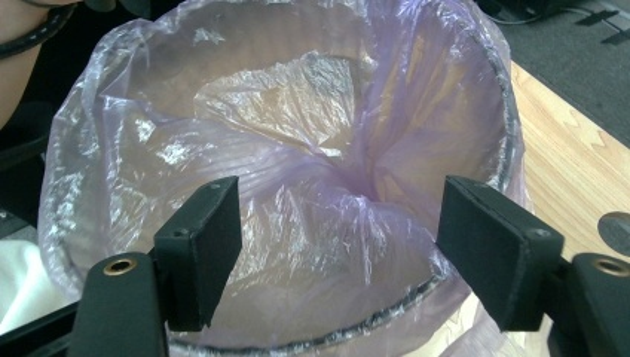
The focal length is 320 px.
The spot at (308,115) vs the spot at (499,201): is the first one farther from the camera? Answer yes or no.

Yes

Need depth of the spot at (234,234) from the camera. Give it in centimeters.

9.6

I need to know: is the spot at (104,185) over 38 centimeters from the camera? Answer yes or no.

No

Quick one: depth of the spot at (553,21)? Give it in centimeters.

137.1

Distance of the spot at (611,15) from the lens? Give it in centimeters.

134.1

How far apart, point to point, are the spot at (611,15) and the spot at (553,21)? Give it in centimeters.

21.5

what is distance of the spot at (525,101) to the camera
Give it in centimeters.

42.7

